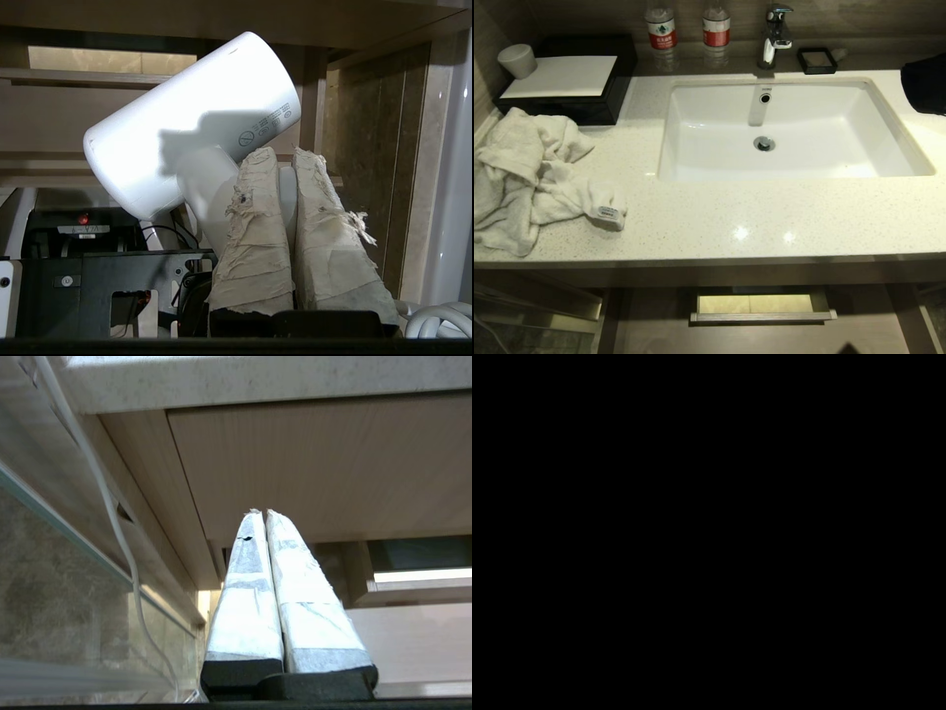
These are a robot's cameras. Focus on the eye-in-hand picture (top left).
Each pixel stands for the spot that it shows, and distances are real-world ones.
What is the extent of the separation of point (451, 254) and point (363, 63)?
449mm

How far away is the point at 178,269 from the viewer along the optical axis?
40.9 cm

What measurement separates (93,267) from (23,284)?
85 millimetres

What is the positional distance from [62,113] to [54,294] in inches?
19.10

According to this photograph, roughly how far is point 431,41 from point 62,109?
2.501ft

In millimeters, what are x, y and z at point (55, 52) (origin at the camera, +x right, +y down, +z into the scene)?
(-432, -300, 783)

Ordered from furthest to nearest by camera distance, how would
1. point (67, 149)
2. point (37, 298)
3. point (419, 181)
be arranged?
point (67, 149) → point (419, 181) → point (37, 298)

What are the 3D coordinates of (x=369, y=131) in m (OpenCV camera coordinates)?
(0.309, -0.106, 0.710)

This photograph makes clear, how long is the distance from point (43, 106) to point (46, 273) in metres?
0.48

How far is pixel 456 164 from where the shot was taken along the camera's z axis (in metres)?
0.53

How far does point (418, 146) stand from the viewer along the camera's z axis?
54.3 cm

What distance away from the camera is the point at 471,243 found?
21.53 inches

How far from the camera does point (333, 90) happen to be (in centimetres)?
89.1

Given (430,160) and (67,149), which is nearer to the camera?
(430,160)

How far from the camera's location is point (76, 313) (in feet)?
1.28

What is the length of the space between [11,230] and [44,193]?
123mm

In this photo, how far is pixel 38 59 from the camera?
770 mm

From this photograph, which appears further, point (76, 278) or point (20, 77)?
point (20, 77)

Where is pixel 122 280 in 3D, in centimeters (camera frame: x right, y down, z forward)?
(-14.1, 13.0, 40.1)

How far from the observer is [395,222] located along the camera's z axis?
61.0cm

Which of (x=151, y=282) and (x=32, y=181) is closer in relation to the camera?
(x=151, y=282)

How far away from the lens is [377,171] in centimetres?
67.9

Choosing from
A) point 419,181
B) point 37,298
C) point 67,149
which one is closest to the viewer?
point 37,298
